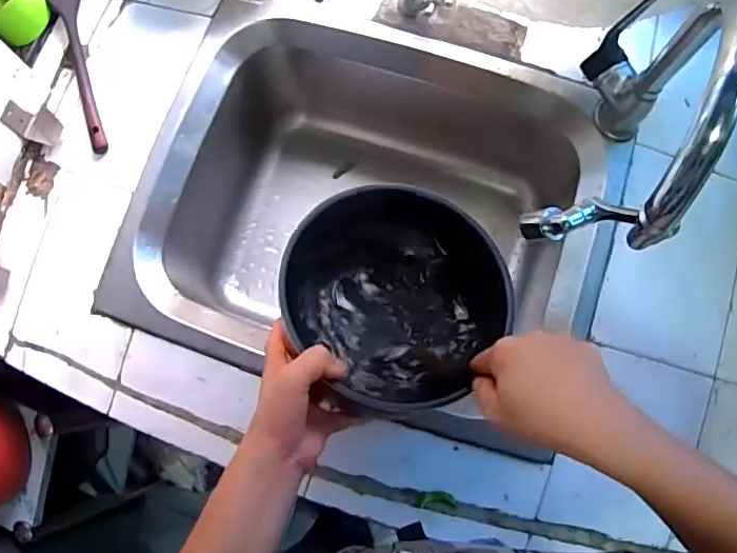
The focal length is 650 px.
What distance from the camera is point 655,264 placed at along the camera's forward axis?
64.1cm

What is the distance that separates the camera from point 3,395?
2.467 ft

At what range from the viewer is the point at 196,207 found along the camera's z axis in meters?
0.758

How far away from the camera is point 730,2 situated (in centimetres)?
33.8

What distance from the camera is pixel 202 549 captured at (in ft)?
1.368

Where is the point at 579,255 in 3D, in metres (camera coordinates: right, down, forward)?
(0.217, -0.021, 0.645)

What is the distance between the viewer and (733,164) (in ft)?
2.155

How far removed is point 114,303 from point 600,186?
1.752ft

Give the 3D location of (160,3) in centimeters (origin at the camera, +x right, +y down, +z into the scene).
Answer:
(-26.4, -33.1, 72.3)

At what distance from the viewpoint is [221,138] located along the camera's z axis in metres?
0.740

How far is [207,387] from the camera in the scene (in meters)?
0.641

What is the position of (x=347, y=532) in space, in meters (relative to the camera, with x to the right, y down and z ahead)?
(-0.027, 0.268, 0.647)

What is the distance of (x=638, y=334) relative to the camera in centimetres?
62.8
